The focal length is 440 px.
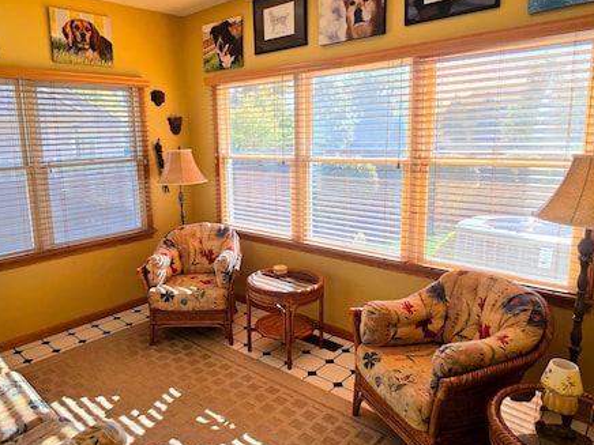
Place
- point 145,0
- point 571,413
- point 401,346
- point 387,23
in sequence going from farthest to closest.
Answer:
1. point 145,0
2. point 387,23
3. point 401,346
4. point 571,413

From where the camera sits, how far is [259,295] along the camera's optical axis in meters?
3.05

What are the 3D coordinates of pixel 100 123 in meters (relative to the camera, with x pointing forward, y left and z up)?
(3.65, 1.72, 0.87)

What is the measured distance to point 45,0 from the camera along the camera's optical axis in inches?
124

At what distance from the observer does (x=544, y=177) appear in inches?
98.0

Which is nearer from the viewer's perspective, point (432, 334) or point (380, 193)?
point (432, 334)

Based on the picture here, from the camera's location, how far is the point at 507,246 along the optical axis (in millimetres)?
2666

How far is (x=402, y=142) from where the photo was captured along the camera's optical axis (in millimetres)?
2991

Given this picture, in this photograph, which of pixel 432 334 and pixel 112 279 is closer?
pixel 432 334

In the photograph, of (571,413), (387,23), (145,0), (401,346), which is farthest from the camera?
(145,0)

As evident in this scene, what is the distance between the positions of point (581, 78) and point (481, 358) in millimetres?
1510

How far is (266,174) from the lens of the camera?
3.84 metres

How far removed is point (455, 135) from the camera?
2761 millimetres

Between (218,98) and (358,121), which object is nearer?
(358,121)

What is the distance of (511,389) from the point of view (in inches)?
74.6

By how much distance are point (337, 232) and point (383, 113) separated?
957 mm

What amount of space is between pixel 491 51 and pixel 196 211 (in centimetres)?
304

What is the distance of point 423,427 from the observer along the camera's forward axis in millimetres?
1979

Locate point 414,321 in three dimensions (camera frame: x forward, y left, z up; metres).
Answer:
(2.43, -0.63, -0.54)

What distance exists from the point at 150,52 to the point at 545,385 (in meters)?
3.87

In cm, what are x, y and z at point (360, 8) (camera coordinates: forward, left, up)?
(299, -42, 145)

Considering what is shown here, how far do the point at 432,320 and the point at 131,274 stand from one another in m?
2.77

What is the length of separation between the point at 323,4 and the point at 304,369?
2585 mm
